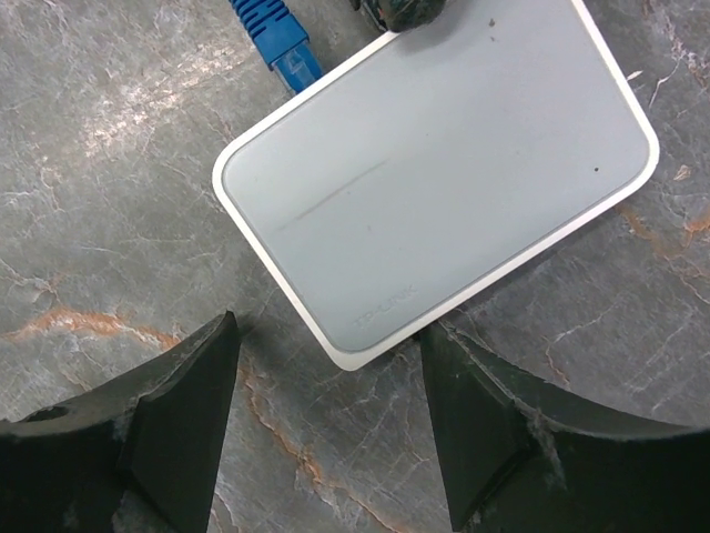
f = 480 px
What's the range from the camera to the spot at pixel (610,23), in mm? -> Somewhere near 144mm.
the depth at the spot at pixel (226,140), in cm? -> It's 14.7cm away.
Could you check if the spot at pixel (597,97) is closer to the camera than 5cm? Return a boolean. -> false
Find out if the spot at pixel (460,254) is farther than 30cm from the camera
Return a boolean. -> false
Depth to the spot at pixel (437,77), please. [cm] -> About 12.2cm.
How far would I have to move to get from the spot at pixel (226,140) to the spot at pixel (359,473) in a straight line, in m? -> 0.117m
